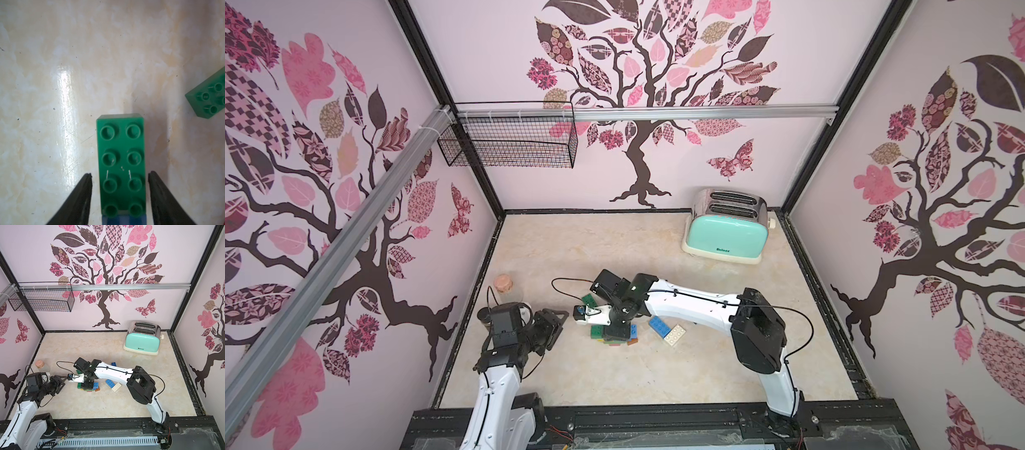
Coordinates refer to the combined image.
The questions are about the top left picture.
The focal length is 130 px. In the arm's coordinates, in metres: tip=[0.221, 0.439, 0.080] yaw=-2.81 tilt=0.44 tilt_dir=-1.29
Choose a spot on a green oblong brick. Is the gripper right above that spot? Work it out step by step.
Green oblong brick: at (122, 153)
Spot straight below the gripper: (121, 181)
Offset right in the picture ≈ 0.000 m
Offset up in the picture ≈ 0.023 m
Picture right, in the arm's axes = (cos(yaw), sin(yaw)) = (cos(-2.81), sin(-2.81)) = (-0.946, -0.326)
Picture up, in the arm's axes = (-sin(yaw), cos(yaw)) = (0.326, -0.946)
Move = offset right · picture right + offset up · picture up = 0.000 · (-0.946, -0.326) + 0.023 · (0.326, -0.946) = (0.007, -0.022) m
New position = tip + move = (0.221, 0.439) + (0.007, -0.022) = (0.228, 0.417) m
Length of the move = √(0.007² + (-0.022)²) = 0.023 m
Lined up (within 0.02 m)? 0.023 ≥ 0.02, so no
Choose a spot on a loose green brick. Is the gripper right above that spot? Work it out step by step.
Loose green brick: at (221, 89)
Spot straight below the gripper: (121, 181)
Offset right in the picture ≈ 0.108 m
Offset up in the picture ≈ 0.071 m
Picture right, in the arm's axes = (cos(yaw), sin(yaw)) = (cos(-2.81), sin(-2.81)) = (-0.946, -0.326)
Picture up, in the arm's axes = (-sin(yaw), cos(yaw)) = (0.326, -0.946)
Move = offset right · picture right + offset up · picture up = 0.108 · (-0.946, -0.326) + 0.071 · (0.326, -0.946) = (-0.079, -0.102) m
New position = tip + move = (0.221, 0.439) + (-0.079, -0.102) = (0.142, 0.337) m
Length of the move = √((-0.079)² + (-0.102)²) = 0.129 m
Lined up (within 0.02 m)? 0.129 ≥ 0.02, so no
